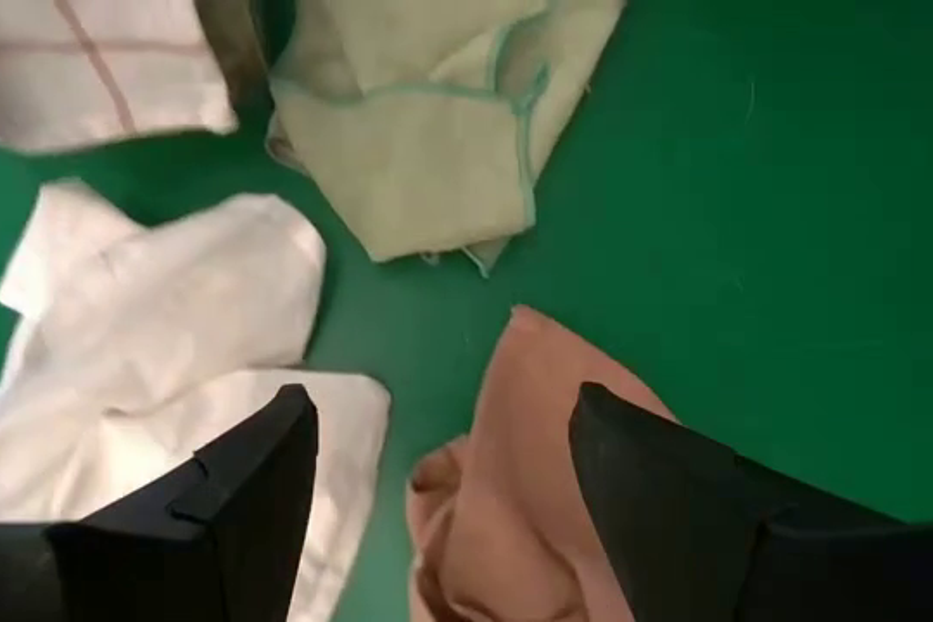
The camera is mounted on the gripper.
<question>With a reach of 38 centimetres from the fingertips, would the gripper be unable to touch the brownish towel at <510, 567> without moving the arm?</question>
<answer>Nope.</answer>
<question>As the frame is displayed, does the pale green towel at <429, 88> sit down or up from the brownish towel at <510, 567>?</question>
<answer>Up.</answer>
